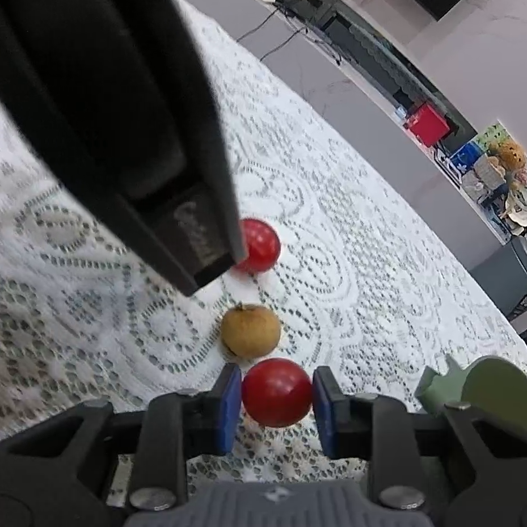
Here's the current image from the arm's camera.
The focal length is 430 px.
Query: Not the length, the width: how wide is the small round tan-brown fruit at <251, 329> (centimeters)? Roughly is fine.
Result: roughly 3 centimetres
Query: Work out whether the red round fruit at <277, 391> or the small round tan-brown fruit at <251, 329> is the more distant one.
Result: the small round tan-brown fruit
